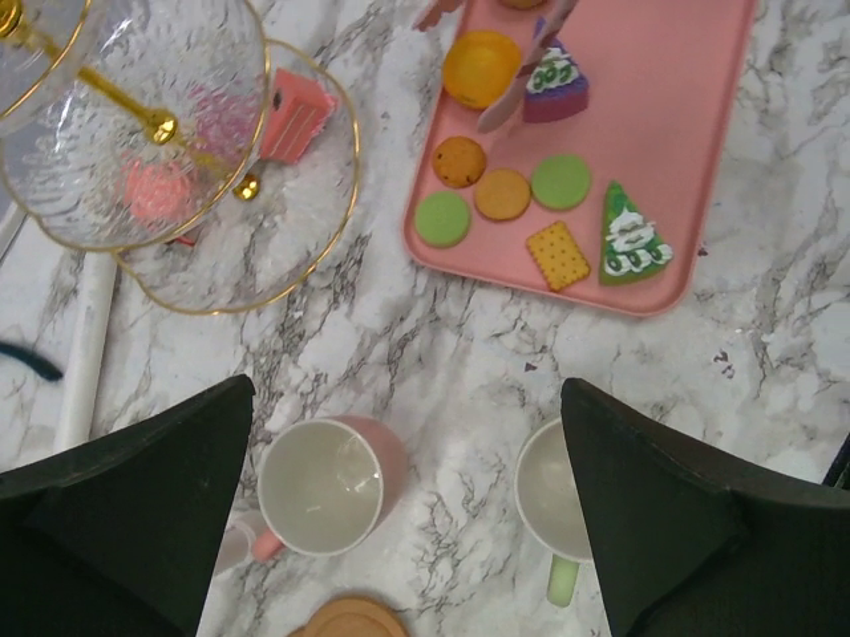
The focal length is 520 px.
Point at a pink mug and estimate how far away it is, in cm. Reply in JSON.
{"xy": [332, 477], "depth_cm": 39.8}
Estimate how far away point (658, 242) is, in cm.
35.9
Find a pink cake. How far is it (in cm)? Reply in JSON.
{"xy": [302, 106], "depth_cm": 40.1}
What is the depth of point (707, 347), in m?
0.375
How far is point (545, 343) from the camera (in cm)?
39.8
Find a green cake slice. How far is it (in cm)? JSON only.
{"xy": [635, 252], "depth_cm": 35.2}
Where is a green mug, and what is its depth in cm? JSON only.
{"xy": [555, 491], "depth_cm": 37.1}
